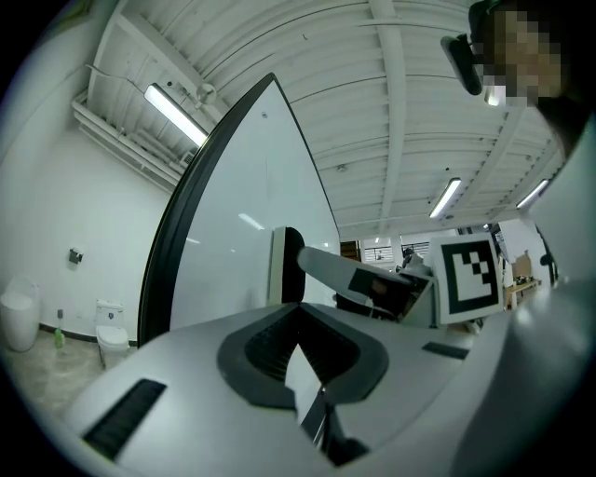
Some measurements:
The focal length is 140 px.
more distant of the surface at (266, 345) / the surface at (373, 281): surface at (373, 281)
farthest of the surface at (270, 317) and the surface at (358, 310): surface at (358, 310)
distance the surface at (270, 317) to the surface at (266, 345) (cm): 1.7
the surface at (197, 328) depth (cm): 5.7
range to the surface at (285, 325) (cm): 8.4
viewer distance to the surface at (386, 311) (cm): 9.5
